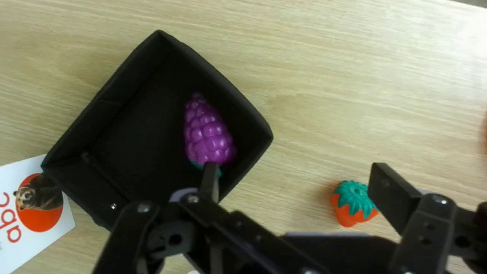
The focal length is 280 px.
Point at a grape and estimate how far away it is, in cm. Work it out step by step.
Position in the image: (209, 133)
Endpoints: (184, 142), (222, 121)
Span in the image = sqrt((222 - 184)^2 + (142 - 121)^2) = 43 px
Real span: about 4.3 cm
Distance = focal length * real span / span in the image = 280 * 4.3 / 43 = 28.0 cm
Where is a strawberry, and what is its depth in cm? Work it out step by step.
Position in the image: (351, 204)
Endpoints: (345, 180), (360, 223)
Span in the image = sqrt((360 - 345)^2 + (223 - 180)^2) = 46 px
Real span: about 4.3 cm
Distance = focal length * real span / span in the image = 280 * 4.3 / 46 = 26.2 cm
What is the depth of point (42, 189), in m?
0.285
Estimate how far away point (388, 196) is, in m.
0.140
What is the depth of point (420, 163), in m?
0.297
